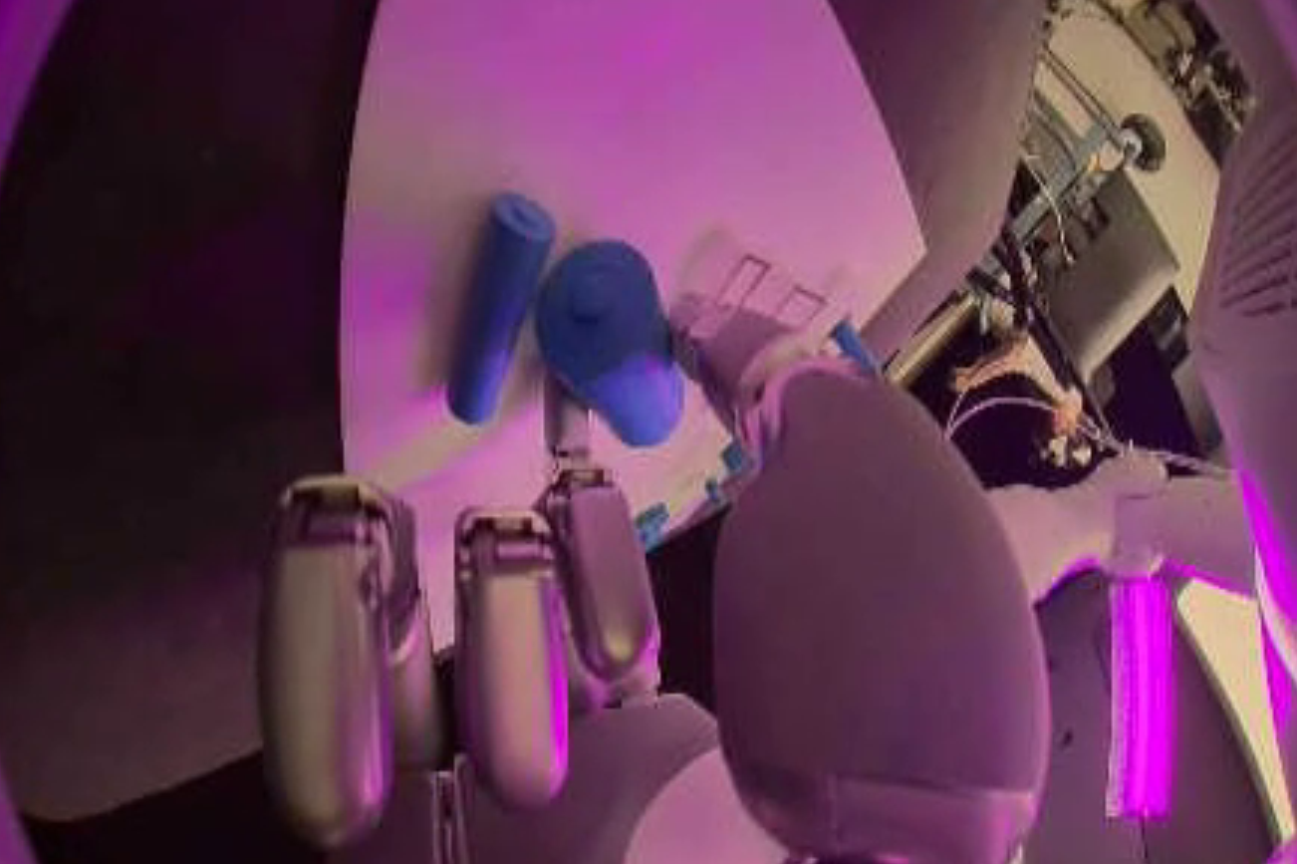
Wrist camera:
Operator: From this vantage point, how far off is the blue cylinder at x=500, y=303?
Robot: 7.9 cm
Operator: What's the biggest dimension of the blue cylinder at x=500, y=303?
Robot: 4.8 cm
